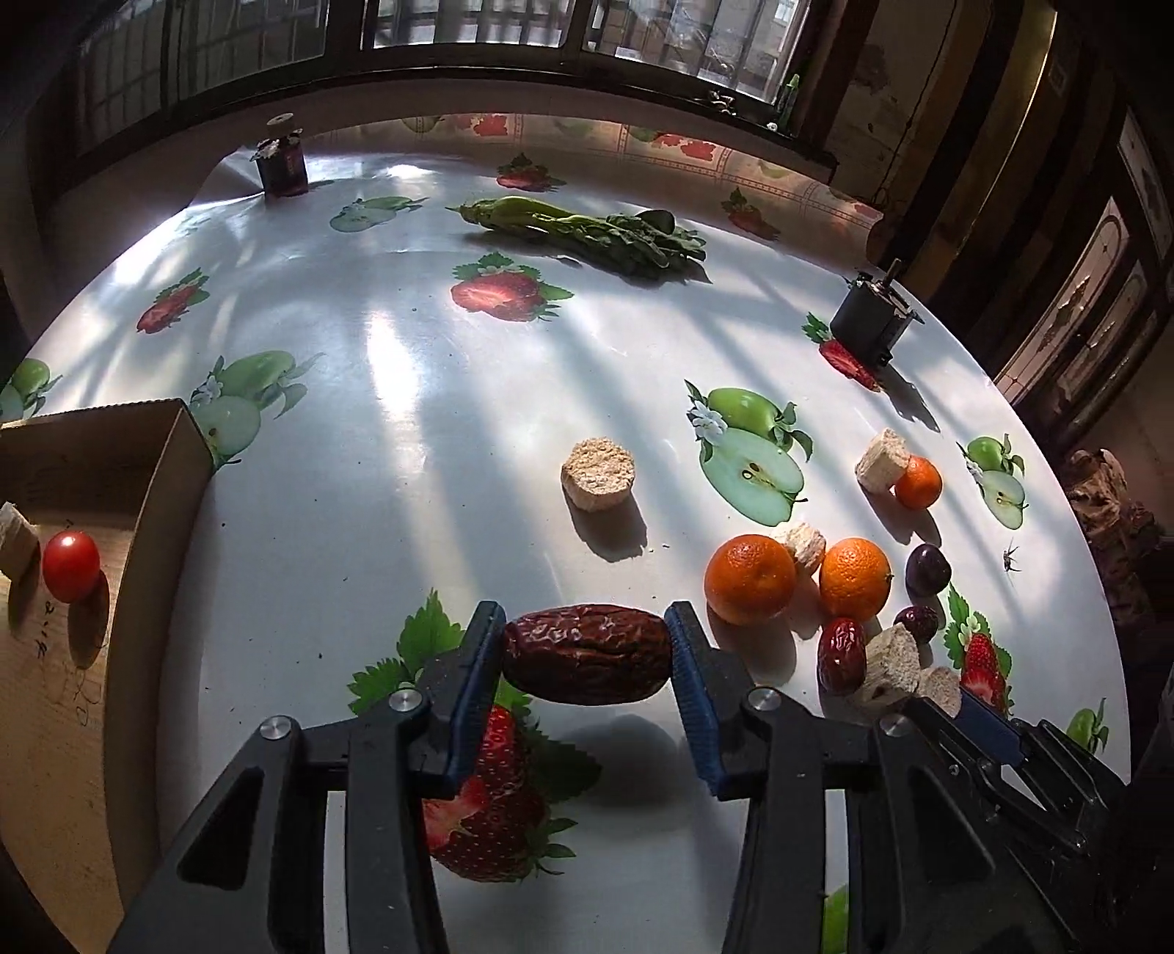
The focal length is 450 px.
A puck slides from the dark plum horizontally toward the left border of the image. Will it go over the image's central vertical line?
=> yes
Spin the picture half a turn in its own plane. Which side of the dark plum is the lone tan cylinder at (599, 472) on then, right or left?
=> right
